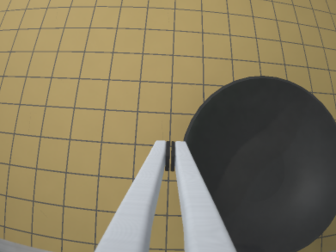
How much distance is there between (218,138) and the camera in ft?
0.994

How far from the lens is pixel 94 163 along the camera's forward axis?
30.0 cm

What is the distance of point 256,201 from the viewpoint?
0.292 metres

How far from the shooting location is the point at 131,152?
305 millimetres

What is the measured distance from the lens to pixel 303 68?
0.345 metres

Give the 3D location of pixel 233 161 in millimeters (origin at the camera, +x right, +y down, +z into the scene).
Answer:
(77, 42, 303)

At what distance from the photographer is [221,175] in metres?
0.298

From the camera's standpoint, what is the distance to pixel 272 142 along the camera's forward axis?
12.23 inches

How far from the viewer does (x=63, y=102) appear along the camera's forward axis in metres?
0.317

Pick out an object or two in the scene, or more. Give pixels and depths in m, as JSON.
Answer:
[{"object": "bowl", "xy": [269, 163], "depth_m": 0.304}]
